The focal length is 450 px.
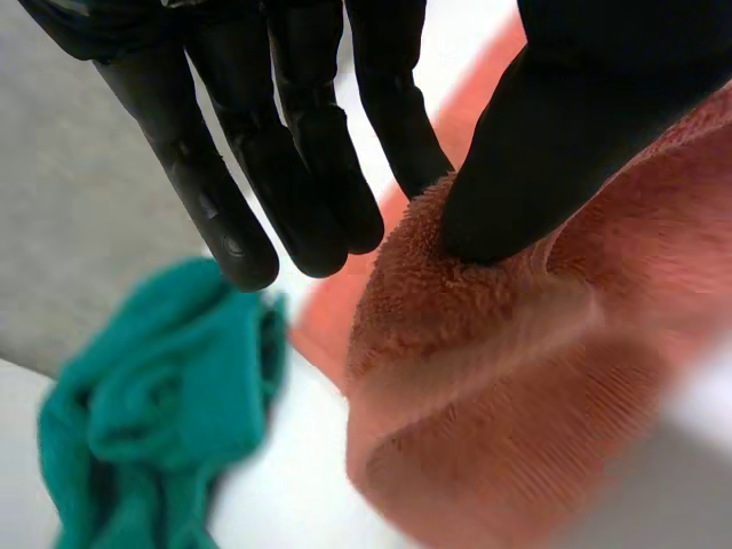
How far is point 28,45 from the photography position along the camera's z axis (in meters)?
0.519

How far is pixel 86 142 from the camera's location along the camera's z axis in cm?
57.3

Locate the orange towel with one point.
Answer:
(492, 378)

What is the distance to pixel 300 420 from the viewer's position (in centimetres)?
30.1

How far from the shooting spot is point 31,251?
57.9cm

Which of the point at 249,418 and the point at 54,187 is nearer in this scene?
the point at 249,418

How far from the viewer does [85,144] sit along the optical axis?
57.2 centimetres

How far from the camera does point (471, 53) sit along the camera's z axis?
417 millimetres

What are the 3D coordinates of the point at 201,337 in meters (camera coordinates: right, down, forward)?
(-0.120, 0.043, 0.325)

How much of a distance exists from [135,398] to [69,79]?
0.456 m

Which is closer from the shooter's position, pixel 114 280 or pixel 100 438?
pixel 100 438

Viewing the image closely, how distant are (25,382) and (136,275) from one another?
0.191 m

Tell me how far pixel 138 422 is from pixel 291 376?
0.347 ft

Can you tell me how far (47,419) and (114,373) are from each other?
0.189 ft

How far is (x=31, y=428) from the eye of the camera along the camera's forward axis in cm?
51.2

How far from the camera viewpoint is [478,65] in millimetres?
395

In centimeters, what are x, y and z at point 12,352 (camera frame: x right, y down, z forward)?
(-47.9, 10.1, 60.0)

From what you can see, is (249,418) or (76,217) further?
(76,217)
